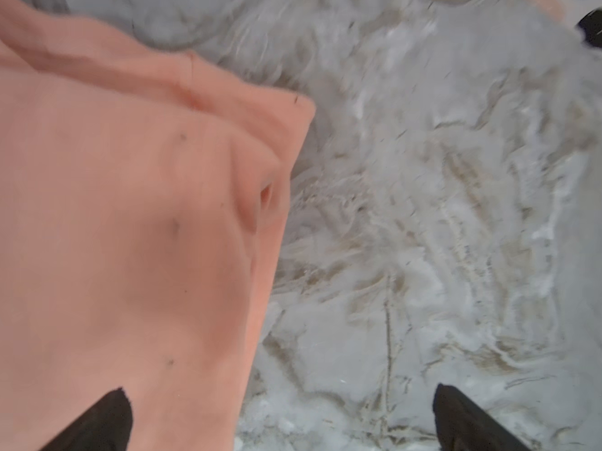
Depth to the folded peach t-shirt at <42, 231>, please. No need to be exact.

11 cm, roughly.

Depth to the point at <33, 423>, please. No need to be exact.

11 cm, roughly.

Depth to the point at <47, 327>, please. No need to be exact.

11 cm, roughly.

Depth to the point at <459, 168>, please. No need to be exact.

26 cm, roughly.

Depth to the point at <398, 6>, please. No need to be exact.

26 cm, roughly.

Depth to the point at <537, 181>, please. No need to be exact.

29 cm, roughly.

